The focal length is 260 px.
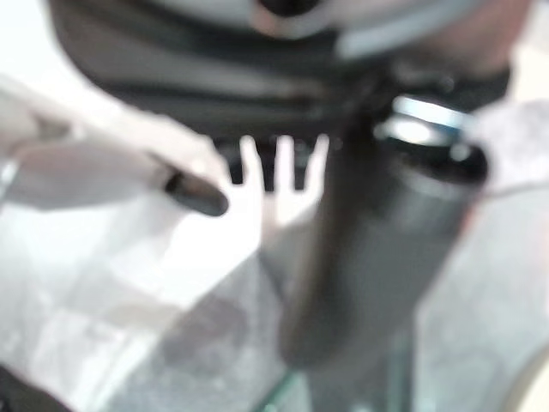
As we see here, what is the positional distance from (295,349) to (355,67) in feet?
0.297

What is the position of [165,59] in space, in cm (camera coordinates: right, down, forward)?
(-2.0, -2.5, 4.2)

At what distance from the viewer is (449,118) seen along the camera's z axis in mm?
46

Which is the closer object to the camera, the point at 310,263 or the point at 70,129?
the point at 310,263

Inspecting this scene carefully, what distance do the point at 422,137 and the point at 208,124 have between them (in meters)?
0.045

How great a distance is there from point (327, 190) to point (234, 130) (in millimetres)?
26

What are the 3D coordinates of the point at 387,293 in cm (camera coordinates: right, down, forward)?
(2.2, 1.7, 5.8)

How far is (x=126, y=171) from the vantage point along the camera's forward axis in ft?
0.825

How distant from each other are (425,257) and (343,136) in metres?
0.030

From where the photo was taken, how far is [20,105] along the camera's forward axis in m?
0.170

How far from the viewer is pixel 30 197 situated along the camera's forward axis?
154 millimetres

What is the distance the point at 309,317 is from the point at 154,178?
0.394 meters

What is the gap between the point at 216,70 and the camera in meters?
0.043

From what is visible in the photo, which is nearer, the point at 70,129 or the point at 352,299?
the point at 352,299

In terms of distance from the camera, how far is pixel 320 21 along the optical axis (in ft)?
0.121

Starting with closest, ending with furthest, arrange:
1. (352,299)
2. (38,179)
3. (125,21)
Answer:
1. (125,21)
2. (352,299)
3. (38,179)

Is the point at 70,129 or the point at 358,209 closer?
the point at 358,209

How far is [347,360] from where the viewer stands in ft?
0.269

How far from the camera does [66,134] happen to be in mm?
185

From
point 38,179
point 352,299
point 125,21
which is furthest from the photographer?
point 38,179

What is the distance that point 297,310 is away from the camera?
8.6cm

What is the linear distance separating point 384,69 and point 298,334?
0.081 m

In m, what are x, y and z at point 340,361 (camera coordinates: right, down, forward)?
(0.017, 0.047, 0.083)
